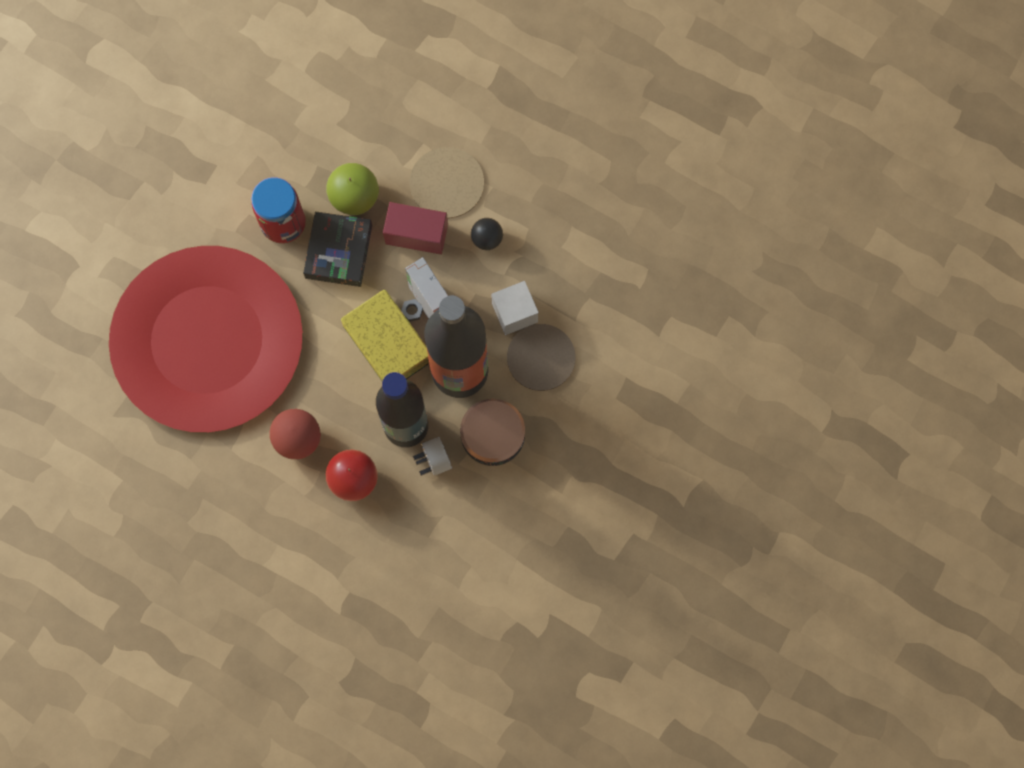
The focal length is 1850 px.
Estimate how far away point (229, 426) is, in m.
2.44
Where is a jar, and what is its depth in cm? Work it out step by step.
Pixel: (278, 210)
Edges: (256, 218), (300, 202)
Apparent size = √((300 - 256)² + (218 - 202)²) = 47 px
Actual size ≈ 6.1 cm
Distance from the camera = focal length × actual size / apparent size = 1850 × 6.1 / 47 = 240.1 cm
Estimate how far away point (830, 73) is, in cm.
256.7
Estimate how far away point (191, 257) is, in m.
2.49
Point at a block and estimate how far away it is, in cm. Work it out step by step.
Pixel: (415, 228)
Edges: (385, 222), (445, 233)
Apparent size = √((445 - 385)² + (233 - 222)²) = 61 px
Actual size ≈ 8.1 cm
Distance from the camera = focal length × actual size / apparent size = 1850 × 8.1 / 61 = 245.7 cm
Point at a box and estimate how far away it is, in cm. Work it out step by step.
Pixel: (337, 249)
Edges: (331, 282), (343, 215)
Apparent size = √((343 - 331)² + (282 - 215)²) = 68 px
Actual size ≈ 9.4 cm
Distance from the camera = focal length × actual size / apparent size = 1850 × 9.4 / 68 = 255.7 cm
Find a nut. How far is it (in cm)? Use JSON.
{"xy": [408, 305], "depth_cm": 248.1}
